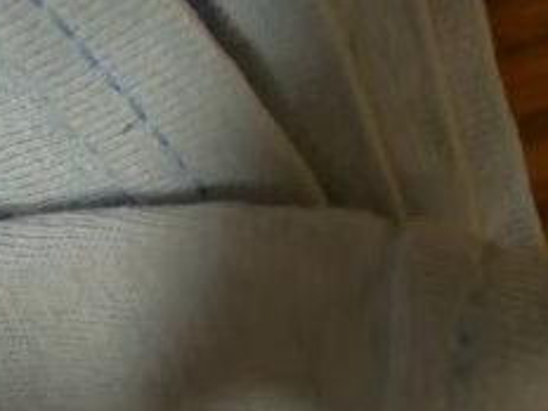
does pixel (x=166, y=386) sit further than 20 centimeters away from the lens no
